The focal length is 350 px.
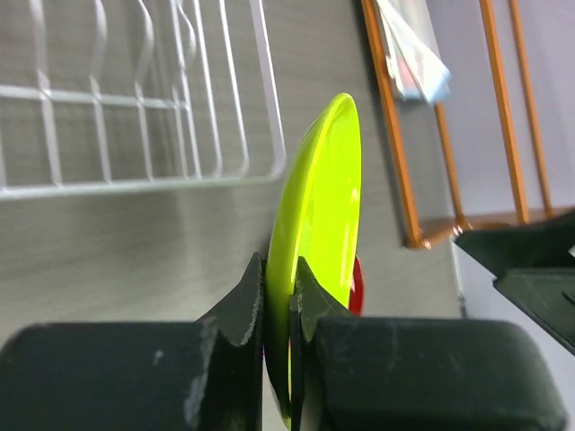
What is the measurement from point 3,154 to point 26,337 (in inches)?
10.20

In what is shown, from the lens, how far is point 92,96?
268 millimetres

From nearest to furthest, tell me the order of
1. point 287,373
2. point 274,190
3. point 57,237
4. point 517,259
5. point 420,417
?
1. point 420,417
2. point 287,373
3. point 57,237
4. point 517,259
5. point 274,190

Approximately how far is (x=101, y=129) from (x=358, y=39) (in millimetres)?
396

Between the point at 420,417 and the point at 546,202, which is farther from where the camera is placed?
the point at 546,202

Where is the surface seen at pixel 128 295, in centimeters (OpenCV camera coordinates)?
(-12.5, 6.1, 27.2)

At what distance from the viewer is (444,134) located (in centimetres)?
62.4

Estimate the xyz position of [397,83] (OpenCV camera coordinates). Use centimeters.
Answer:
(15.5, -19.0, 49.8)

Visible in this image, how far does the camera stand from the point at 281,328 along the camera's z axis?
0.321 feet

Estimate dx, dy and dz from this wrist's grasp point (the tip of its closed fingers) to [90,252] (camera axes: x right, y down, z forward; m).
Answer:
(-0.142, 0.008, 0.108)

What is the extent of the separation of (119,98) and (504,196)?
2.074 feet

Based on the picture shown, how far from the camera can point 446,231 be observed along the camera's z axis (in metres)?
0.568

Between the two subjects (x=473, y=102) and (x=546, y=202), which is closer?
(x=546, y=202)

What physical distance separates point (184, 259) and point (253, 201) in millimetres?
93

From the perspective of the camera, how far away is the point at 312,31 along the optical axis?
44.6 cm

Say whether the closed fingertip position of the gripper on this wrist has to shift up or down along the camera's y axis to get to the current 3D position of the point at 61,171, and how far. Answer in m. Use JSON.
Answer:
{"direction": "up", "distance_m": 0.051}

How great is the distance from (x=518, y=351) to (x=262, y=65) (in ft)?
1.310

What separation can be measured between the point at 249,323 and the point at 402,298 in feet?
1.629

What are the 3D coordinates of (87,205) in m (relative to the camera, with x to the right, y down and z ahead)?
(-0.149, -0.009, 0.259)

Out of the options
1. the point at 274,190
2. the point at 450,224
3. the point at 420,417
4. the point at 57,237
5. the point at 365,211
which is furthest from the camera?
the point at 450,224

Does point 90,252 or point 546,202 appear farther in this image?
point 546,202

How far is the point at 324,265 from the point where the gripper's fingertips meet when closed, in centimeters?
6.6

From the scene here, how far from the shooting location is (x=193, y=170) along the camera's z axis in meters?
0.319

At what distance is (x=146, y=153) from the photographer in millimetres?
292

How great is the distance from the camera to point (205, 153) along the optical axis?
1.080 feet

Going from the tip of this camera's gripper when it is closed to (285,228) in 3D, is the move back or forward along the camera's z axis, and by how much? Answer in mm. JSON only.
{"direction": "back", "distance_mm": 45}

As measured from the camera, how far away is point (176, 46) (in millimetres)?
318
